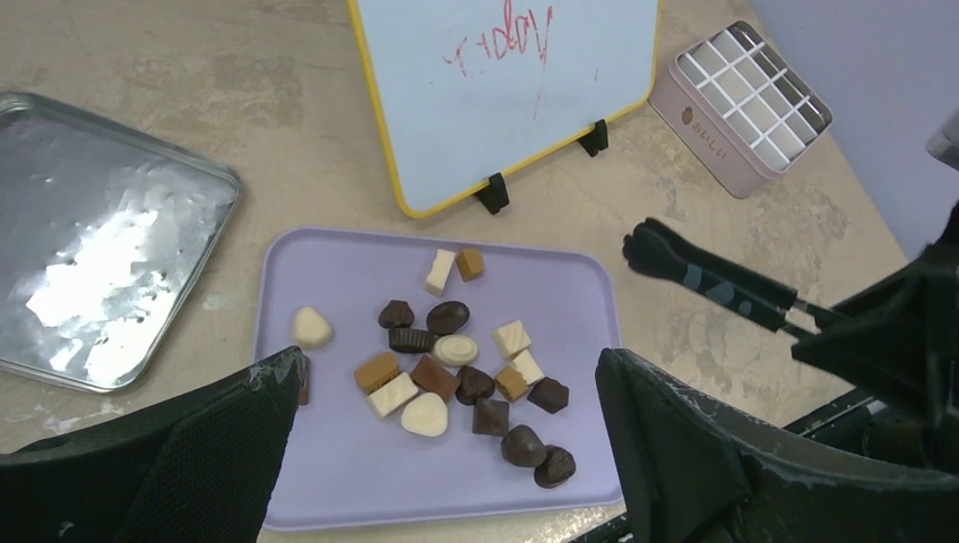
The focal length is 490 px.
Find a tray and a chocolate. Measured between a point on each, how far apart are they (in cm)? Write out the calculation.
Tray: pixel (118, 204), depth ≈ 35.8 cm
Chocolate: pixel (448, 316), depth ≈ 38.8 cm
Gap across the image ≈ 25.8 cm
Depth gap = 38.8 - 35.8 = 3.0 cm
Straight-line distance = √(gap across the image² + depth gap²) = √(25.8² + 3.0²) = 26.0 cm
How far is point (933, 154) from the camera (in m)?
0.203
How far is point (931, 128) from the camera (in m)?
0.626
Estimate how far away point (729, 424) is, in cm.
8.9
